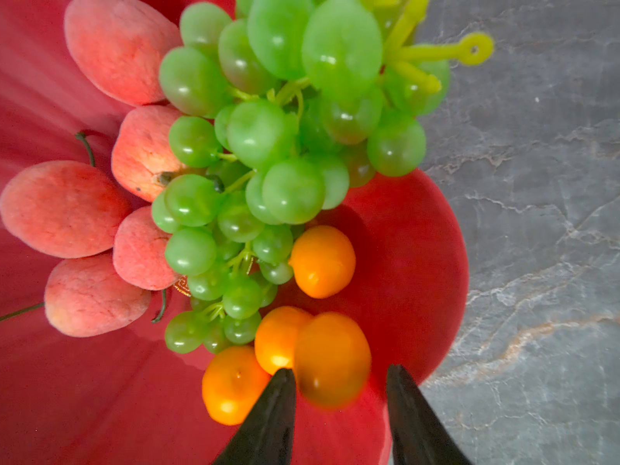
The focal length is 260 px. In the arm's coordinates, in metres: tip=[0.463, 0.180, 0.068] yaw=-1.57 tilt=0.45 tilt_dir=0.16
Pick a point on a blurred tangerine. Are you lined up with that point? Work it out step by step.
Blurred tangerine: pixel (332, 359)
Spot straight below the gripper: (342, 380)
Offset right in the image ~ -0.004 m
Offset up in the image ~ 0.008 m
Image right, in the arm's axes = (cos(yaw), sin(yaw)) = (cos(-1.57), sin(-1.57)) = (0.001, -1.000)
Image up, in the arm's axes = (-sin(yaw), cos(yaw)) = (1.000, 0.001)
Move = offset right * image right + offset up * image up = -0.004 * (0.001, -1.000) + 0.008 * (1.000, 0.001) = (0.008, 0.004) m
New position = tip + move = (0.463, 0.180) + (0.008, 0.004) = (0.471, 0.184) m
Length of the move = sqrt(0.008**2 + 0.004**2) = 0.009 m
Lined up (within 0.02 m)? 0.009 < 0.02, so yes
